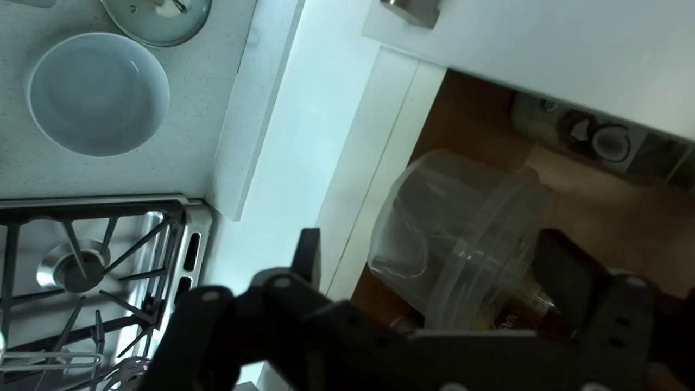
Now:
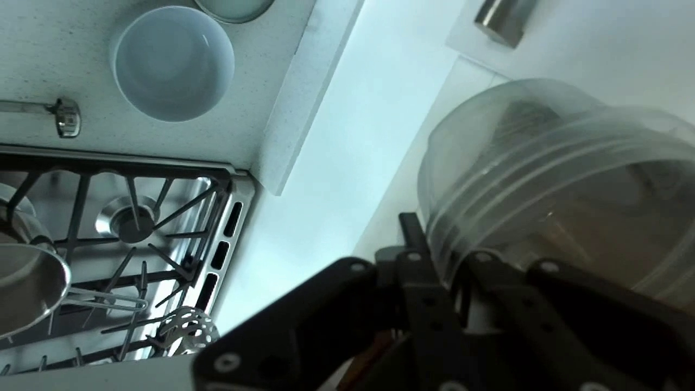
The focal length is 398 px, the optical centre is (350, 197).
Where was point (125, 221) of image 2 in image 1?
[70, 270]
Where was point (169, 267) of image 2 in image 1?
[128, 312]
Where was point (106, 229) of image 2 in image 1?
[50, 281]
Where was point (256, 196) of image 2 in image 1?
[214, 224]
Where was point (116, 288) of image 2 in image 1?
[69, 343]
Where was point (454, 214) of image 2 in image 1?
moved
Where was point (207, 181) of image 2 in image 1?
[159, 215]
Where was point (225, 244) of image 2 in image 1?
[186, 279]
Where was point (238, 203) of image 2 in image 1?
[195, 234]
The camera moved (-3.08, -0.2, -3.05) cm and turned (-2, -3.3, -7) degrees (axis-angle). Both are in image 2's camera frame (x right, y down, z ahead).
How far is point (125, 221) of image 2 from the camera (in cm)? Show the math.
Match in image 1: (70, 270)
Lens distortion: small
With the camera's turn undone = (70, 270) rotated by (2, 3.3, 7) degrees = (98, 222)
Shift in x = 98 − 125 = -27 px
Pixels from centre = 98 − 350 = -252 px
Depth = (focal length × move right − pixels from centre × move ahead) / shift = (398 × (-3.08) − (-252) × (-3.05)) / (-27) = (-1225.84 − 768.6) / (-27) = -1994.44 / (-27) = 73.9 cm
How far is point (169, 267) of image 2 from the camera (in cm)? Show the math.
Match in image 1: (128, 312)
Lens distortion: small
With the camera's turn undone = (128, 312) rotated by (2, 3.3, 7) degrees = (148, 269)
Shift in x = 148 − 169 = -21 px
Pixels from centre = 148 − 350 = -202 px
Depth = (focal length × move right − pixels from centre × move ahead) / shift = (398 × (-3.08) − (-202) × (-3.05)) / (-21) = (-1225.84 − 616.1) / (-21) = -1841.94 / (-21) = 87.7 cm
